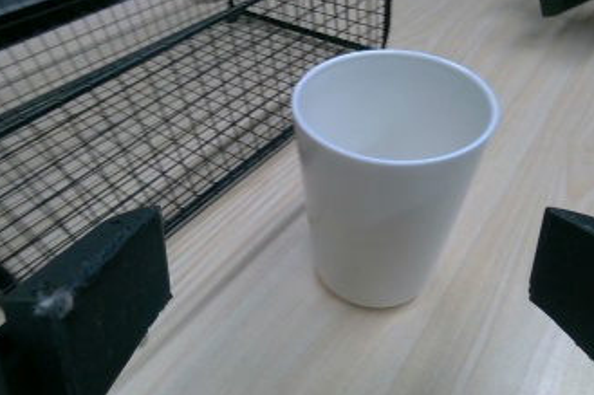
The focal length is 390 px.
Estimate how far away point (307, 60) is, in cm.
36.3
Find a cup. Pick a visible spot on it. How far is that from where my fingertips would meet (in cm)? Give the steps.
Where the fingertips would meet: pixel (347, 221), depth ≈ 11.4 cm
Cup: pixel (392, 179), depth ≈ 12.1 cm
Forward = object depth − fingertip depth = 12.1 − 11.4 = 0.7 cm
Right of the fingertips ≈ 1.5 cm
Down from the fingertips ≈ -1.2 cm
Straight-line distance = √(forward² + right² + down²) = √(0.7² + 1.5² + (-1.2)²) = 2.0 cm
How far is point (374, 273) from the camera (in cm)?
16.4
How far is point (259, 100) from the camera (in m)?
0.321
